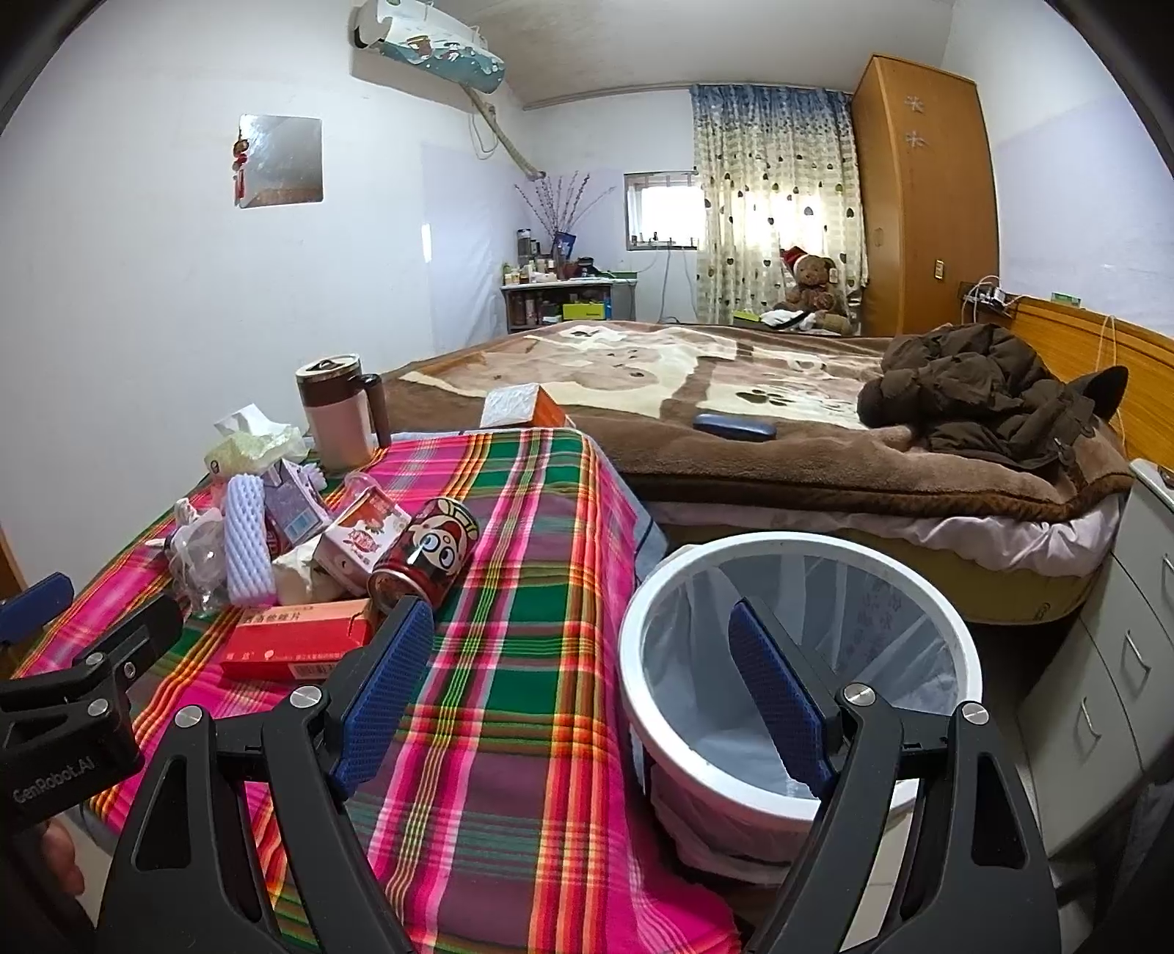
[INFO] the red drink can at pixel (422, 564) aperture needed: 5 cm
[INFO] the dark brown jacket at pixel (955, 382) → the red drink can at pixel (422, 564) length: 88 cm
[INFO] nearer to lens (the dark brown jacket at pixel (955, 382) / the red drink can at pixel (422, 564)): the red drink can
